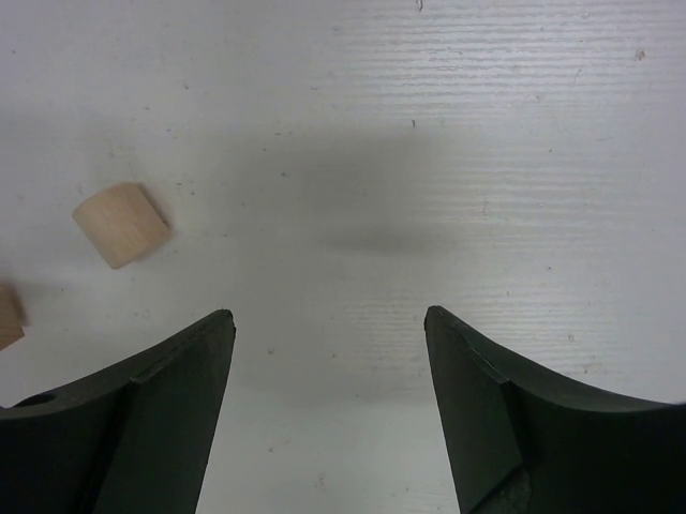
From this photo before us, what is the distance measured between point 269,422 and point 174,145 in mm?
150

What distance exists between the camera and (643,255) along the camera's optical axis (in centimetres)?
17.8

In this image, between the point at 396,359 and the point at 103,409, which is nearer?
the point at 103,409

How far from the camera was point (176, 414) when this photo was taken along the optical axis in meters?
0.098

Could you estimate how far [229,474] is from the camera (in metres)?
0.245

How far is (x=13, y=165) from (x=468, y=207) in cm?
21.5

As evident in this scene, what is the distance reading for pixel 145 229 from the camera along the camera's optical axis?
17.9 cm

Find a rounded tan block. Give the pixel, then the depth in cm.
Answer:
(120, 223), 17.4 cm

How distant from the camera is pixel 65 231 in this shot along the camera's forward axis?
0.209 metres

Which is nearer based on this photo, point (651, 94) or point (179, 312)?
point (651, 94)

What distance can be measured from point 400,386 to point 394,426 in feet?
0.083

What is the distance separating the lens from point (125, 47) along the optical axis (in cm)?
17.8

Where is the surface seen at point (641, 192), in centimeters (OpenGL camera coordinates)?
(12.0, 2.8, -17.0)

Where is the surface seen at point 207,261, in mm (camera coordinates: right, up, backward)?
(-67, -1, -205)

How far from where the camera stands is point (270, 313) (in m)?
0.209

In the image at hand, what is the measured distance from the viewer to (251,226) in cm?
19.6

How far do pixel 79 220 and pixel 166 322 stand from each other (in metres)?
0.068

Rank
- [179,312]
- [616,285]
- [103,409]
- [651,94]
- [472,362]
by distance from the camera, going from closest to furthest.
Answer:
1. [103,409]
2. [472,362]
3. [651,94]
4. [616,285]
5. [179,312]
